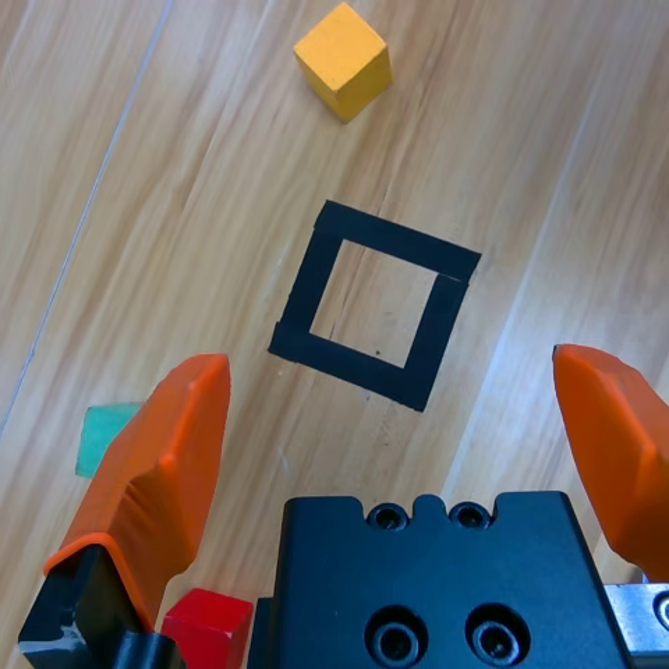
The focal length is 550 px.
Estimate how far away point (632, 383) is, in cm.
11.0
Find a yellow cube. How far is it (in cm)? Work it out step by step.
Position in the image: (342, 55)
Edges: (314, 27), (375, 95)
Size in the image = √((375 − 314)² + (95 − 27)²) = 91 px
Real size ≈ 5.2 cm
Depth = focal length × real size ÷ size in the image = 550 × 5.2 ÷ 91 = 31.4 cm
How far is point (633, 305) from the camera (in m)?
0.32
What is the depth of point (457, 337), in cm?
32.8
